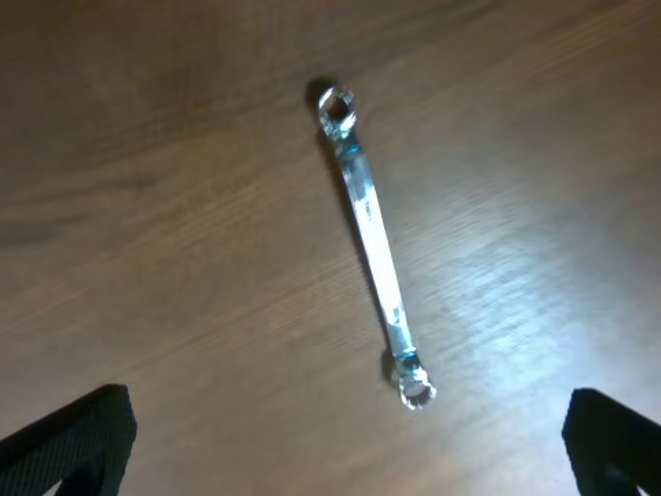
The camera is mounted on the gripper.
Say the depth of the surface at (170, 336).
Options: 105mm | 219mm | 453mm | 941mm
219mm
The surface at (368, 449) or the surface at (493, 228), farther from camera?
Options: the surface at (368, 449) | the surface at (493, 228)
the surface at (368, 449)
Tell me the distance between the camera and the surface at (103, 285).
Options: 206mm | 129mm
206mm
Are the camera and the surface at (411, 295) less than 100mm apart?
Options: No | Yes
No
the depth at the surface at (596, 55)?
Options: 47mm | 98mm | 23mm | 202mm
202mm
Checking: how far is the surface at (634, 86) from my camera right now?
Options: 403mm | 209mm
209mm
